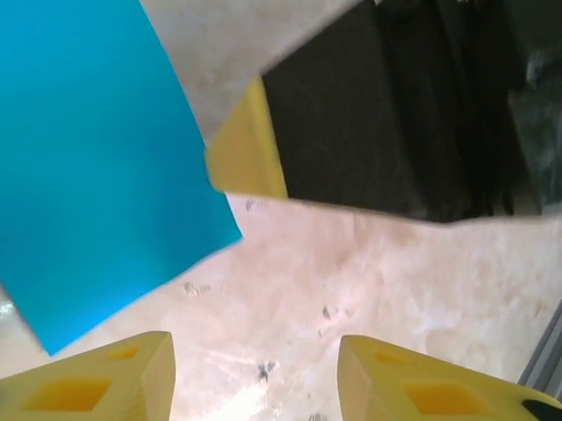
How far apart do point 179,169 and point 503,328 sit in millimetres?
289

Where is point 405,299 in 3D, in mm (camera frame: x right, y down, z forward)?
(79, 57, 282)

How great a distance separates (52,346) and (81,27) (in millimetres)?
134

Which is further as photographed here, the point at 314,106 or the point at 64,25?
the point at 64,25

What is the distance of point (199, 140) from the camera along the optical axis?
209mm

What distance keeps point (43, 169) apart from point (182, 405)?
4.39 inches

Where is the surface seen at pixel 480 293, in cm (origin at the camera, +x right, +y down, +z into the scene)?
(15.1, 6.3, 33.8)

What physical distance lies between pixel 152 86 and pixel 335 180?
129 mm

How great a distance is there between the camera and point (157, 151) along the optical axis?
194 mm

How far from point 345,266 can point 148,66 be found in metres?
0.152

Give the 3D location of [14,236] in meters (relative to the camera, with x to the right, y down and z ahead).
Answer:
(-0.097, 0.010, 0.152)

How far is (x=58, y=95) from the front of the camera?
171 millimetres

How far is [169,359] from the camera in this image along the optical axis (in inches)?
3.56

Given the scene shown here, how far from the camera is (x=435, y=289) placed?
0.997 feet

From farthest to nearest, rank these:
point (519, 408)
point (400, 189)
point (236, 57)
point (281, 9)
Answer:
point (281, 9) → point (236, 57) → point (400, 189) → point (519, 408)

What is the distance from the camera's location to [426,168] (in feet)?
0.331

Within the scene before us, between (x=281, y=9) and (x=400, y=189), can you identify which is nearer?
(x=400, y=189)

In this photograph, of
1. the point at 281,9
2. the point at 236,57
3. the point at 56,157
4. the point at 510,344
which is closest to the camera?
the point at 56,157

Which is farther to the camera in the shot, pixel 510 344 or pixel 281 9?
pixel 510 344

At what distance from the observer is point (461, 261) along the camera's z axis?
33.1cm

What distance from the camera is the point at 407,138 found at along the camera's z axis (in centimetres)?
10.1

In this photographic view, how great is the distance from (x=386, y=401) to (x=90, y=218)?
14.2cm

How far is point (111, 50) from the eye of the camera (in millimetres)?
189
